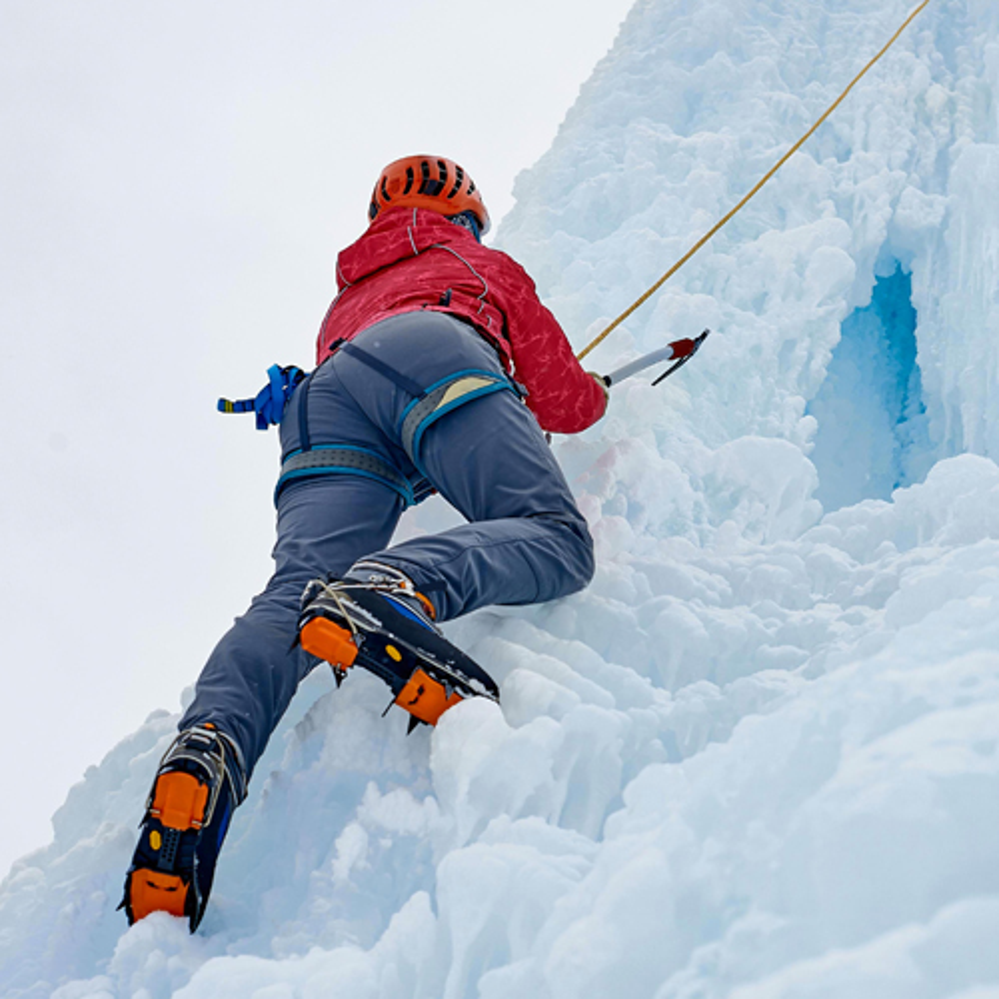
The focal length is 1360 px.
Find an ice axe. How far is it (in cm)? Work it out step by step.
Position in the image: (658, 358)
Opposite edges: (604, 380), (710, 334)
Size in pixels = sqrt((710 - 604)**2 + (380 - 334)**2) = 116 px
Real size ~ 25.4 cm
Distance from the camera = focal length * real size / size in pixels = 1360 * 25.4 / 116 = 297.8 cm
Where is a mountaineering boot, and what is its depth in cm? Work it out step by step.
Position in the image: (390, 640)
Opposite edges: (308, 584), (496, 700)
Size in pixels = sqrt((496 - 308)**2 + (700 - 584)**2) = 221 px
Real size ~ 30.2 cm
Distance from the camera = focal length * real size / size in pixels = 1360 * 30.2 / 221 = 185.8 cm
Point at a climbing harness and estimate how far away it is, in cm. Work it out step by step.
Position in the image: (408, 428)
Opposite edges: (278, 478), (506, 376)
Size in pixels = sqrt((506 - 278)**2 + (478 - 376)**2) = 250 px
Real size ~ 42.6 cm
Distance from the camera = focal length * real size / size in pixels = 1360 * 42.6 / 250 = 231.7 cm
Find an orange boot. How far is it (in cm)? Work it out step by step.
Position in the image: (184, 826)
Opposite edges: (156, 912), (214, 728)
Size in pixels = sqrt((214 - 156)**2 + (912 - 728)**2) = 193 px
Real size ~ 25.7 cm
Distance from the camera = focal length * real size / size in pixels = 1360 * 25.7 / 193 = 181.1 cm
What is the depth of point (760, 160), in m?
3.783
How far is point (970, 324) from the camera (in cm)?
339.5
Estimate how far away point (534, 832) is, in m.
1.729
